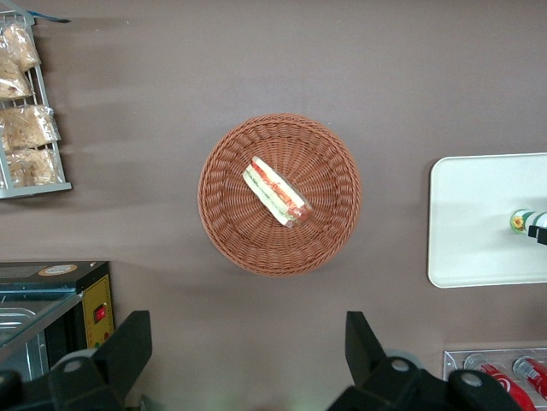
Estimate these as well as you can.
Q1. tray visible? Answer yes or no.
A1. yes

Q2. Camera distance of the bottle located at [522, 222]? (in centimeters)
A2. About 60.6 cm.

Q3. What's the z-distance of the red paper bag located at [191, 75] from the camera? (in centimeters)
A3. I can't tell, because I don't see any red paper bag.

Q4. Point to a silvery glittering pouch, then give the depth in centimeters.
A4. I can't find the silvery glittering pouch in this picture.

